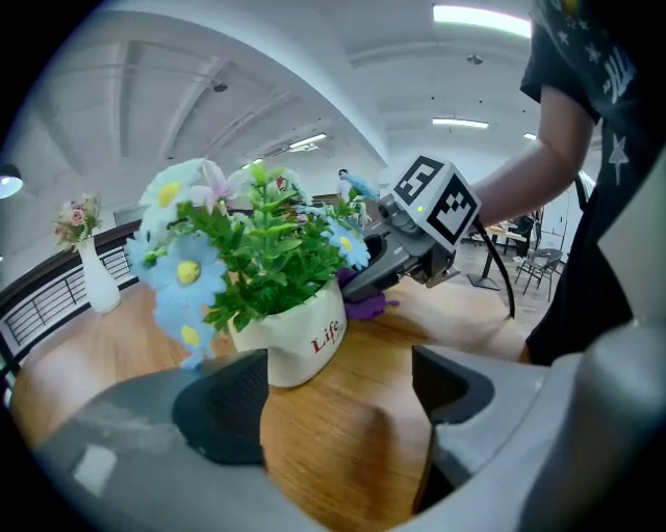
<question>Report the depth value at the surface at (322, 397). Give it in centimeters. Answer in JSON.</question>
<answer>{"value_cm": 11.6}</answer>
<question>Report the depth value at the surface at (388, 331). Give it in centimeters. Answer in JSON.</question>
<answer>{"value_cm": 18.9}</answer>
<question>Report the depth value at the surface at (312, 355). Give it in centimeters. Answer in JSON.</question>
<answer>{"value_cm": 13.2}</answer>
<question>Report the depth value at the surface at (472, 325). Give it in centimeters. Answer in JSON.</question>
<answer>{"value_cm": 17.4}</answer>
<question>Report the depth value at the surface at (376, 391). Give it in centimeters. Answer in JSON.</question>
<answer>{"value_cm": 11.9}</answer>
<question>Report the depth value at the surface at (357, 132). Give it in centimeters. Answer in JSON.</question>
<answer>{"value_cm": 195.1}</answer>
